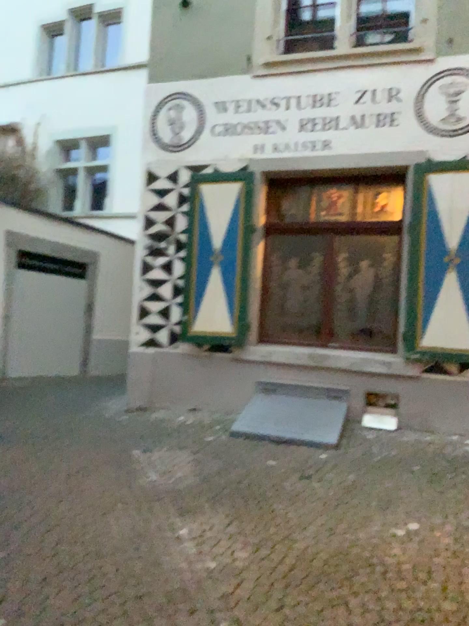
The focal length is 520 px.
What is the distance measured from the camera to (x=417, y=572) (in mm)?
2572

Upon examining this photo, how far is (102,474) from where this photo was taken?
3.82 meters

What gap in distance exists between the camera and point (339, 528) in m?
3.06

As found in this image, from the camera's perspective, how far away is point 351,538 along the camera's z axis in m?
2.94

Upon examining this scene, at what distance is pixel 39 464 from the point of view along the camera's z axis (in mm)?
3836

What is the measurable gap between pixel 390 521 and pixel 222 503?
41.6 inches

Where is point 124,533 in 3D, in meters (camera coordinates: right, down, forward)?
(-0.61, 1.26, 2.91)

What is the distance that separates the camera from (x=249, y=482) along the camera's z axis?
3820 mm

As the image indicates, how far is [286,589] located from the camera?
7.95 feet

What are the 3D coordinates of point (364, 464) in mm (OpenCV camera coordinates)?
(1043, 1266, 4180)

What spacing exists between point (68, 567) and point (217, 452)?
2.11 metres

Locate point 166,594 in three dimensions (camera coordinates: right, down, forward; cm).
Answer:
(-30, 129, 234)

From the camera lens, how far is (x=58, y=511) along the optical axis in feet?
10.1

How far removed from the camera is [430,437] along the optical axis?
485 cm
